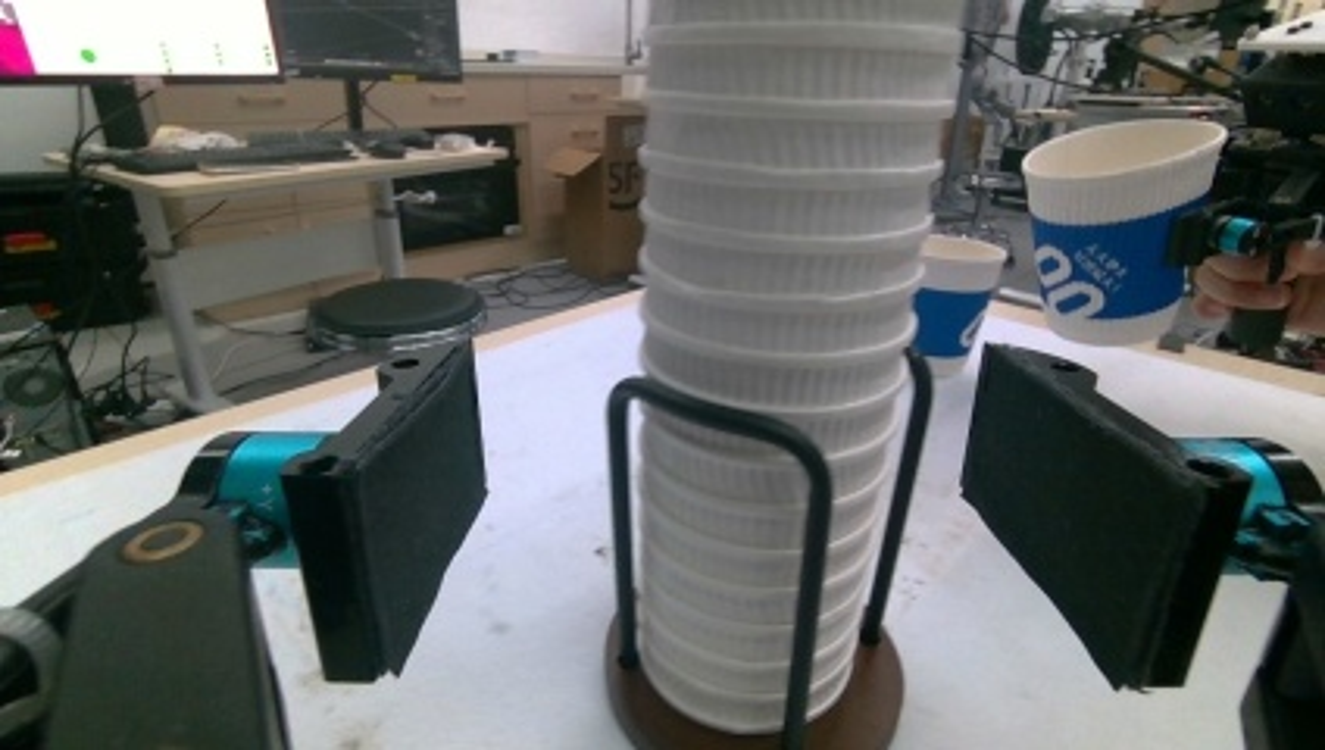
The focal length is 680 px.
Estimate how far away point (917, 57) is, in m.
0.142
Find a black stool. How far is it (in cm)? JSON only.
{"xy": [392, 314], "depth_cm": 122.1}
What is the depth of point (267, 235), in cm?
185.0
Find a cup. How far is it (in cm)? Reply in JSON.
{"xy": [973, 264], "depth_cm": 45.4}
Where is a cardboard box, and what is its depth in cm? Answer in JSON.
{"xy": [601, 173], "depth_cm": 262.7}
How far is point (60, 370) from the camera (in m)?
1.311
